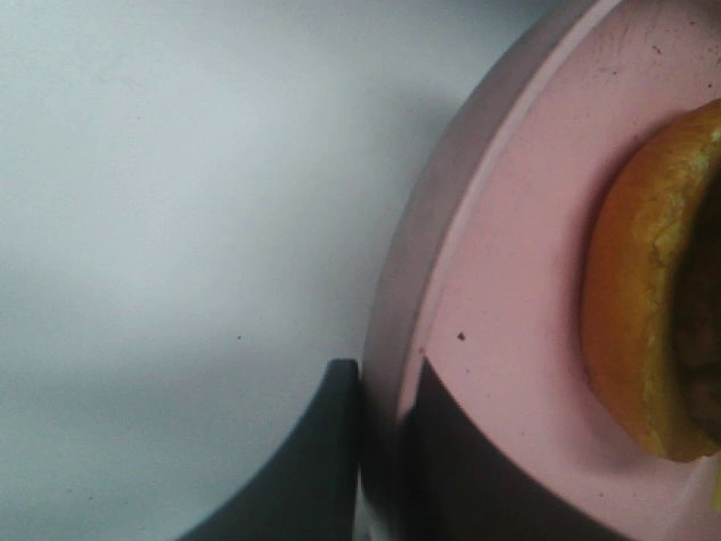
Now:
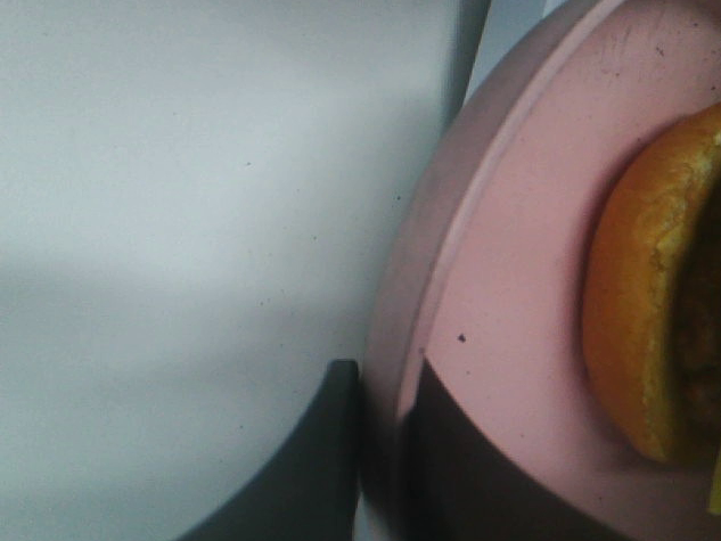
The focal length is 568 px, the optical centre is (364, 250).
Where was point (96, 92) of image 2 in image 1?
[371, 83]
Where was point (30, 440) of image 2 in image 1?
[282, 320]
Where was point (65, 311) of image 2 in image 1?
[321, 233]
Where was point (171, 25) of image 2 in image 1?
[420, 45]
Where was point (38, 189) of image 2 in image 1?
[327, 143]
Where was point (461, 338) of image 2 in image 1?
moved
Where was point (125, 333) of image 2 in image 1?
[348, 258]
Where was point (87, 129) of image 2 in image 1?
[361, 107]
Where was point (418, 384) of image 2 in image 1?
on the gripper
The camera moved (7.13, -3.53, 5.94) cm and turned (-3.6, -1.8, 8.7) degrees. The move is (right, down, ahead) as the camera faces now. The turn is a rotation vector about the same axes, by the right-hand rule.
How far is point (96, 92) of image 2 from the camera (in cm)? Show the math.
In image 1: (371, 83)
Lens distortion: small
With the camera's turn undone = (371, 83) rotated by (3.6, 1.8, -8.7) degrees = (360, 43)
Disparity in x = 360 − 96 = 264 px
Pixels from centre = 360 − 364 = -4 px
Depth = (focal length × move right − pixels from centre × move ahead) ÷ disparity = (568 × 7.13 − (-4) × 5.94) ÷ 264 = (4049.84 − (-23.76)) ÷ 264 = 4073.6 ÷ 264 = 15.4 cm
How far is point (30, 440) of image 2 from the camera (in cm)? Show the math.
In image 1: (282, 320)
Lens distortion: small
With the camera's turn undone = (282, 320) rotated by (3.6, 1.8, -8.7) degrees = (309, 294)
Disparity in x = 309 − 30 = 279 px
Pixels from centre = 309 − 364 = -55 px
Depth = (focal length × move right − pixels from centre × move ahead) ÷ disparity = (568 × 7.13 − (-55) × 5.94) ÷ 279 = (4049.84 − (-326.7)) ÷ 279 = 4376.54 ÷ 279 = 15.7 cm
